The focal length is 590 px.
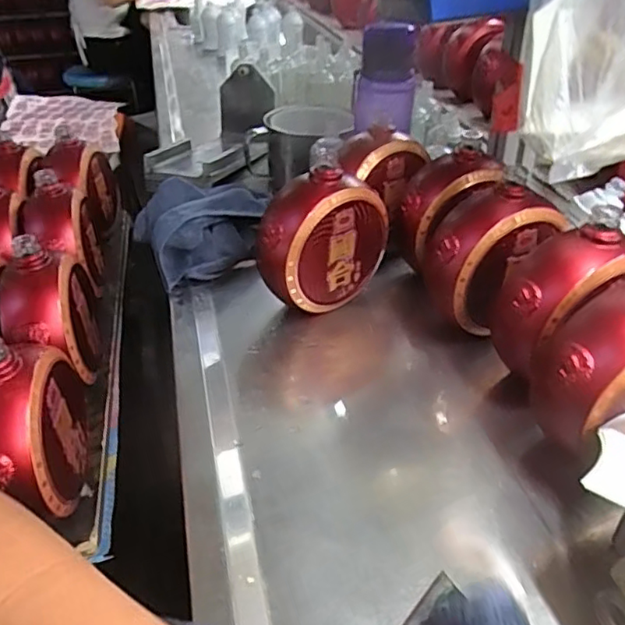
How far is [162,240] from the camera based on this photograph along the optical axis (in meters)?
0.601

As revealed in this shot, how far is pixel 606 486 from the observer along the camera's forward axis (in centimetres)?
32.7

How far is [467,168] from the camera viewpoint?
584mm

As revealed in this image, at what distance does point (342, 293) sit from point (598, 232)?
0.240 m

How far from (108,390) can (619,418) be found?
0.460 m

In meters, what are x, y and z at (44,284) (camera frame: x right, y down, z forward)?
(-0.242, -0.026, 0.530)

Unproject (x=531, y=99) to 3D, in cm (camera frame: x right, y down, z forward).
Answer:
(18.0, -17.5, 48.2)

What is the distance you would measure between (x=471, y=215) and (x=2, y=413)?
0.408m

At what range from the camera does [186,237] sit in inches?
24.28

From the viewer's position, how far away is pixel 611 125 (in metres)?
0.423

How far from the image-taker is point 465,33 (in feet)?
3.581

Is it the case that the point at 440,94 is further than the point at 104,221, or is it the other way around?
the point at 440,94

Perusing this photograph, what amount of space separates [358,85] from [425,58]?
49.5 centimetres

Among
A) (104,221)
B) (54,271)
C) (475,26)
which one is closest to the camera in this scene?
(54,271)

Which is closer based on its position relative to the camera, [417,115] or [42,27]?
[417,115]

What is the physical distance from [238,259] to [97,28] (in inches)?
80.68

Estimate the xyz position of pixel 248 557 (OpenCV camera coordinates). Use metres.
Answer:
(-0.040, 0.156, 0.374)

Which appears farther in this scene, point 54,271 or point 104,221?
point 104,221

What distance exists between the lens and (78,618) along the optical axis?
8.24 inches

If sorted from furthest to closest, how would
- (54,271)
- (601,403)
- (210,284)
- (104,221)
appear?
(104,221)
(210,284)
(54,271)
(601,403)

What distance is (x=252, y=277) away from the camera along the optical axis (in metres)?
0.697

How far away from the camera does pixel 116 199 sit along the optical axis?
84.6 centimetres

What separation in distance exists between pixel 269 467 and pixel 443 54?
950 millimetres
